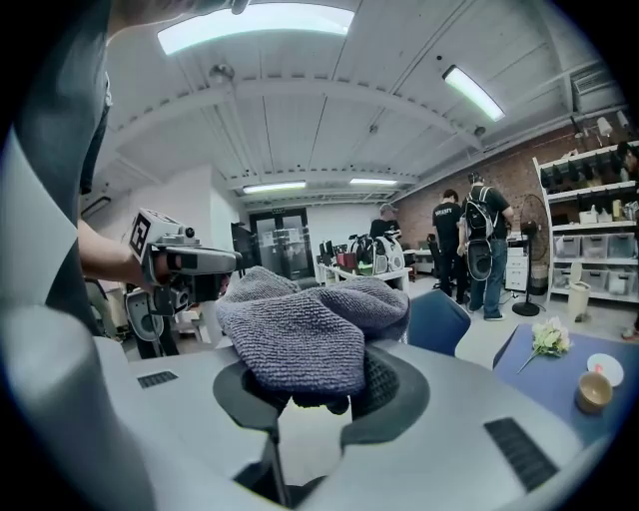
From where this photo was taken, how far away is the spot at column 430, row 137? approximately 80.6 in
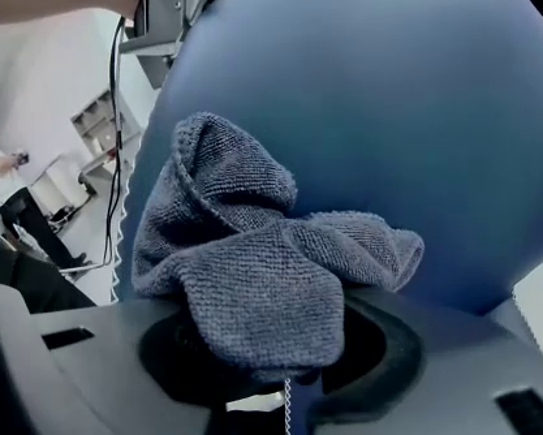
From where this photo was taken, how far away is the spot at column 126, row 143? approximately 70.3 in
